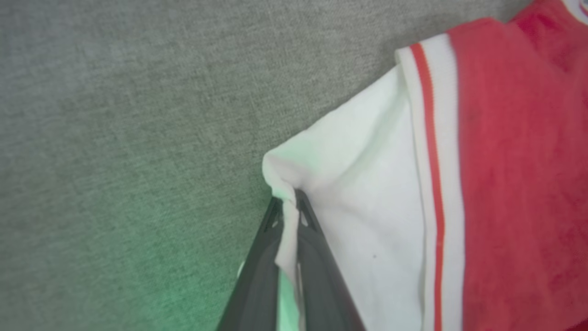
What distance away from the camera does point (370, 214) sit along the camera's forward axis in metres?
0.098

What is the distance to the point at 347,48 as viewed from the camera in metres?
0.093

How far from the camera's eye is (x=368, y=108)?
0.094 meters

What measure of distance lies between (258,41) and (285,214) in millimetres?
67

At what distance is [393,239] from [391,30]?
92mm

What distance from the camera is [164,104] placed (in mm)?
82

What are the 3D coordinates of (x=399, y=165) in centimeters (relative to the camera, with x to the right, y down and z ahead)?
(4.6, -0.4, 9.7)

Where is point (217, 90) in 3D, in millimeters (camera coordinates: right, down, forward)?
(-29, -32, 85)

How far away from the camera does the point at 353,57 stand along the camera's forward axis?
0.307 feet

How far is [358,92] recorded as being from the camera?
0.096m

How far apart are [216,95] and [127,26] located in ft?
0.125

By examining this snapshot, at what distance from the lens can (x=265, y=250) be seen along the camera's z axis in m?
0.070

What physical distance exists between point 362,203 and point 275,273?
0.166ft

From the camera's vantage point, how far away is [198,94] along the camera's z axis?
0.275 ft

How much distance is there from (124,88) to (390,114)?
10.3 centimetres

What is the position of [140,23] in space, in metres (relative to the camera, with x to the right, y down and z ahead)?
(-0.055, -0.054, 0.077)

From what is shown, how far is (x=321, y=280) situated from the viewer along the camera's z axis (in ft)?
0.205

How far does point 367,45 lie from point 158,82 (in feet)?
0.276
